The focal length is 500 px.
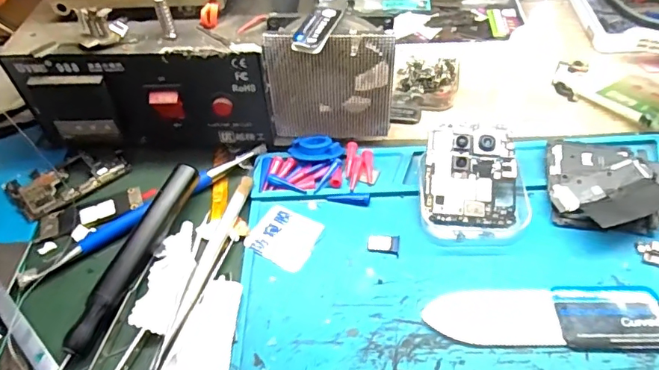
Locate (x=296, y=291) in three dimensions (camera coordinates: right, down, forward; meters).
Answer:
(-0.018, 0.060, 0.281)

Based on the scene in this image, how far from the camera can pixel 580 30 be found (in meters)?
0.43

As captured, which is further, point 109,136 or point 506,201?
point 109,136

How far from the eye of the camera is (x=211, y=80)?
0.31 m

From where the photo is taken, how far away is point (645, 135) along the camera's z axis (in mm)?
341

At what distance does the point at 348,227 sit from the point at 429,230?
49 mm

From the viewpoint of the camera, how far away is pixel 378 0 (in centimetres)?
49.5

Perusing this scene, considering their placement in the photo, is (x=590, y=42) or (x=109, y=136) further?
(x=590, y=42)

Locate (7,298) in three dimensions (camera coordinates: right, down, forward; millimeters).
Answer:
(-182, 64, 282)

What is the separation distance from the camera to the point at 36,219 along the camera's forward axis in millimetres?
320

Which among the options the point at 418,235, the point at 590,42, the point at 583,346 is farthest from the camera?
the point at 590,42

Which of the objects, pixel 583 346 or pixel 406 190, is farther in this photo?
pixel 406 190

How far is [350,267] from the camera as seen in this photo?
0.949 feet

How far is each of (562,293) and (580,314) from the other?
0.047 ft

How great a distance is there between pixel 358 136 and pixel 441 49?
0.12 metres

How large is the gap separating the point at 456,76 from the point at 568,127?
0.09 meters

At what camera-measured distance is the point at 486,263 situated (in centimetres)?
28.6

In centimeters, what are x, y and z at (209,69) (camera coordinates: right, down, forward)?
(-7.3, -7.0, 30.3)

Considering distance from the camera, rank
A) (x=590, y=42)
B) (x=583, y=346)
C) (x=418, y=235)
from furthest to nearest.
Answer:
(x=590, y=42) > (x=418, y=235) > (x=583, y=346)

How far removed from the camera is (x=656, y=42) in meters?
0.38

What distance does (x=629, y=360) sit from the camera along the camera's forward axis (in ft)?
0.80

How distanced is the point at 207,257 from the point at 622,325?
22.5 centimetres

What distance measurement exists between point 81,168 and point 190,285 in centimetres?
14.0
